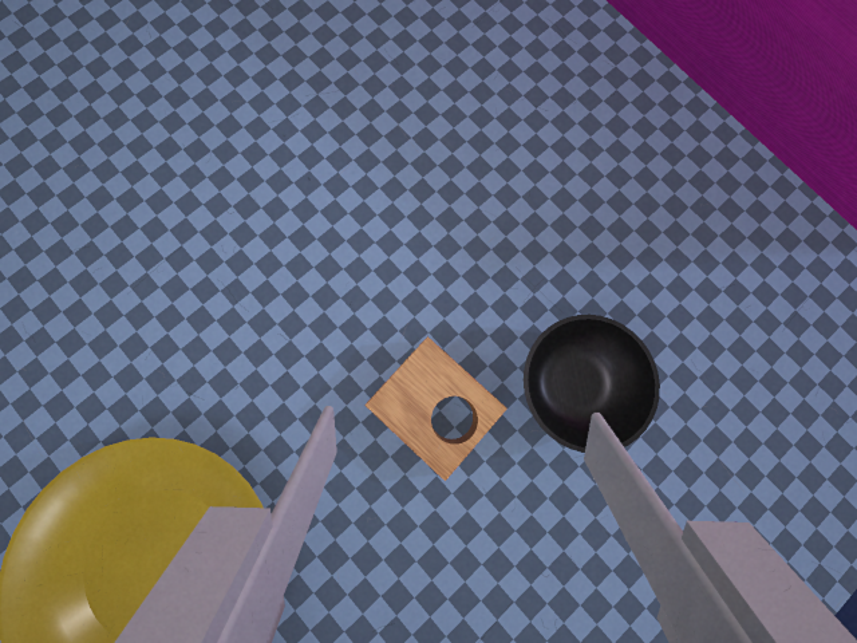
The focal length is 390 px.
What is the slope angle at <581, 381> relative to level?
0 deg
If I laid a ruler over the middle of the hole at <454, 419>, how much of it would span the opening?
2.9 cm
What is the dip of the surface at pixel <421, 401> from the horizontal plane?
0 deg
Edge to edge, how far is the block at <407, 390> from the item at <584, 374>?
1.3 cm
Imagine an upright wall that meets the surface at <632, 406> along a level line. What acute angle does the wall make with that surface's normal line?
59 deg
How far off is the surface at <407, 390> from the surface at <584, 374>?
12.3 cm
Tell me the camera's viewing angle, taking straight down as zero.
9 deg
